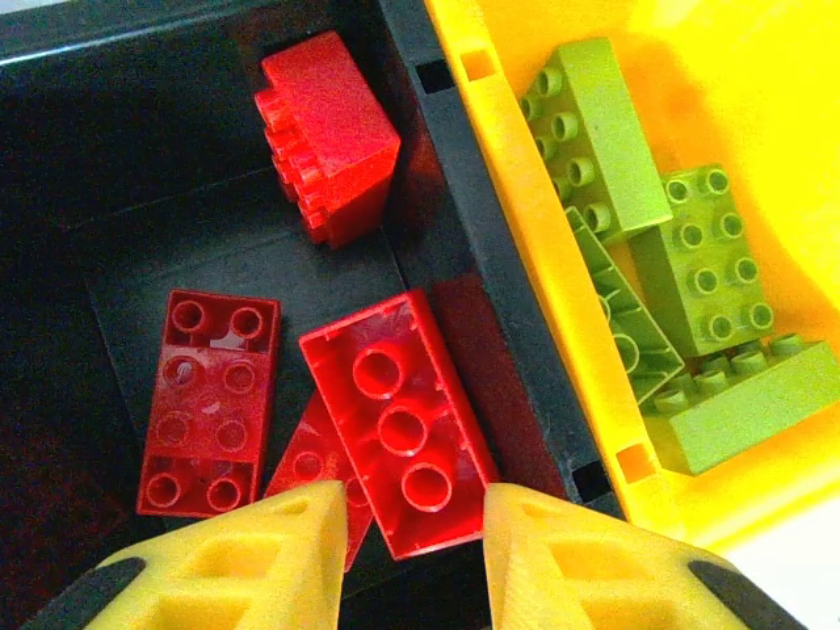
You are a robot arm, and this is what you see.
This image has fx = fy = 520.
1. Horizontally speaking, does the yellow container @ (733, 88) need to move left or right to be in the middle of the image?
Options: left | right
left
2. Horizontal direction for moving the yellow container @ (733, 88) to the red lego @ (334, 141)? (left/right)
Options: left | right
left
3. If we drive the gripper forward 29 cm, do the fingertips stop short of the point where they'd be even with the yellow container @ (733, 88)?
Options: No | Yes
No
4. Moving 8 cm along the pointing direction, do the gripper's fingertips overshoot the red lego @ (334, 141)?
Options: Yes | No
Yes
